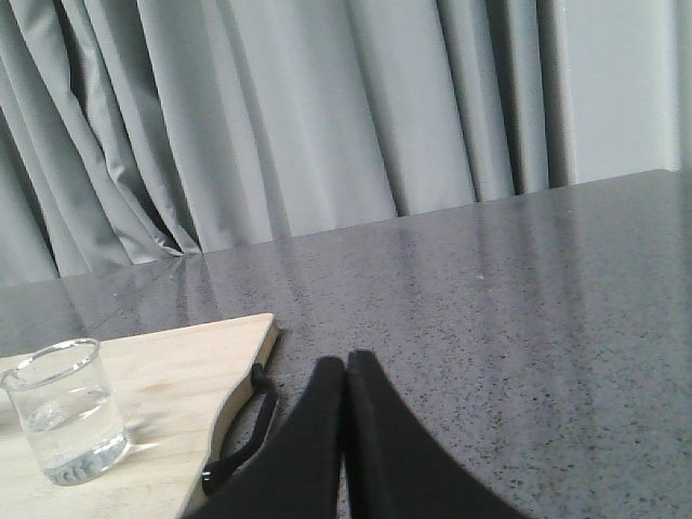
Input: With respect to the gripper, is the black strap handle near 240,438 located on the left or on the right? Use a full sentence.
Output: Measured against the claw, the black strap handle near 240,438 lies left.
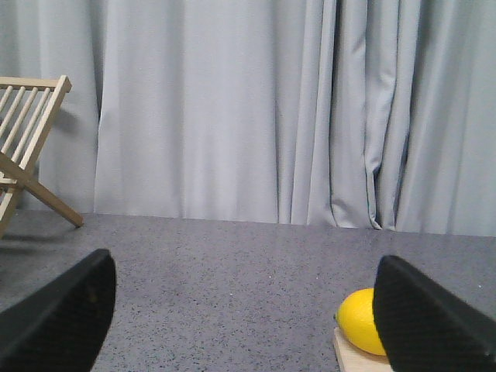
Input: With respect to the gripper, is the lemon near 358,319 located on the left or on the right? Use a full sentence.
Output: Measured against the claw, the lemon near 358,319 lies right.
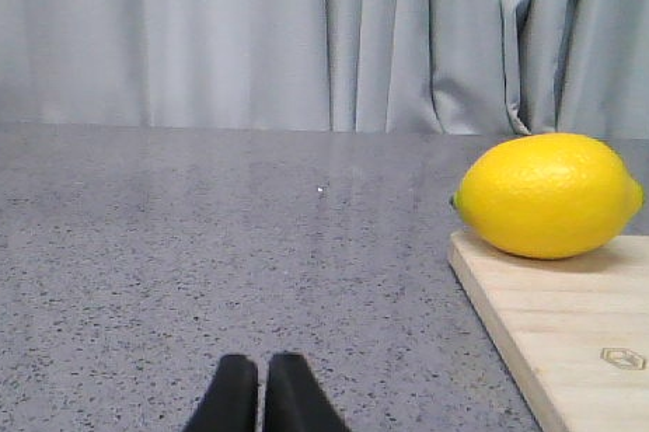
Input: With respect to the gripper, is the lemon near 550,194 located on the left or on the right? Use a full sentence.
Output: Measured against the claw, the lemon near 550,194 lies right.
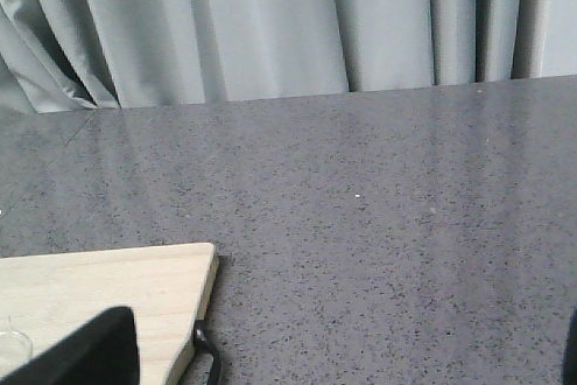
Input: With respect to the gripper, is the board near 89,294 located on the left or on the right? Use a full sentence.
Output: Measured against the claw, the board near 89,294 lies left.
